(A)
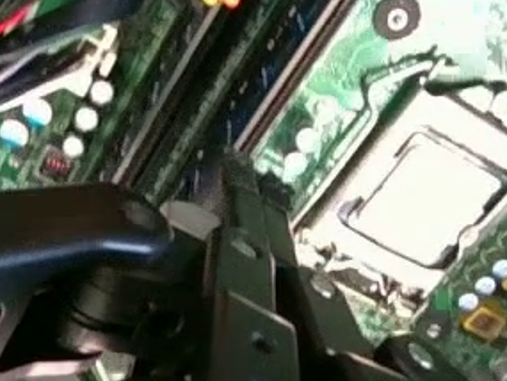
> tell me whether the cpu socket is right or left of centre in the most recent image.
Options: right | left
right
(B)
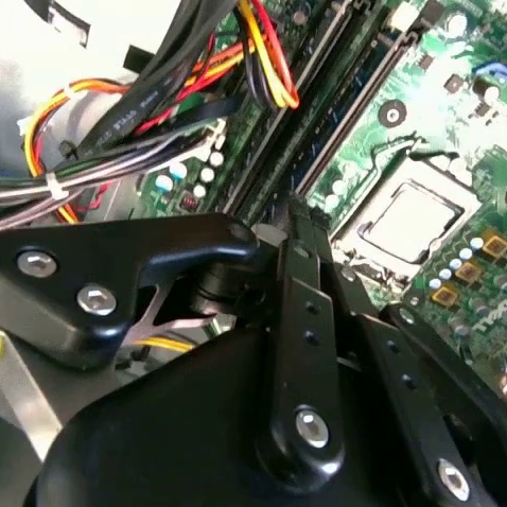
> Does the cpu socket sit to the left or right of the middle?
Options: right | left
right
